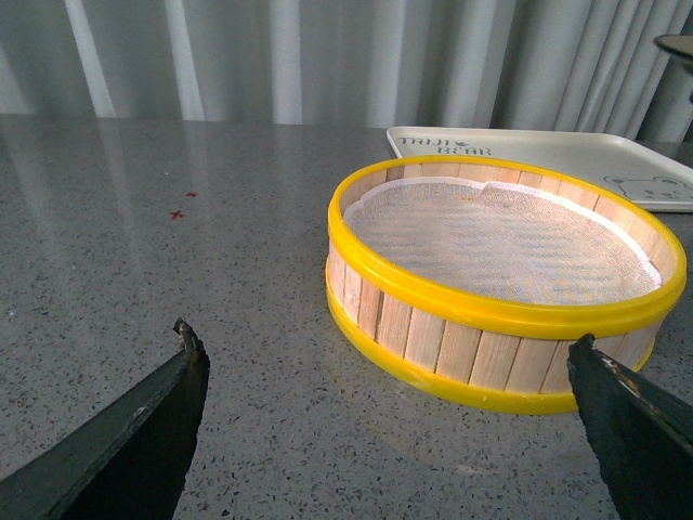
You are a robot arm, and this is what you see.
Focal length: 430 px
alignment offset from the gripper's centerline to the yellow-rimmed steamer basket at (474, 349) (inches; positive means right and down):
[2, 3]
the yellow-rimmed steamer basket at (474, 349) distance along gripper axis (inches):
3
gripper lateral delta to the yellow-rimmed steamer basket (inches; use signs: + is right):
2
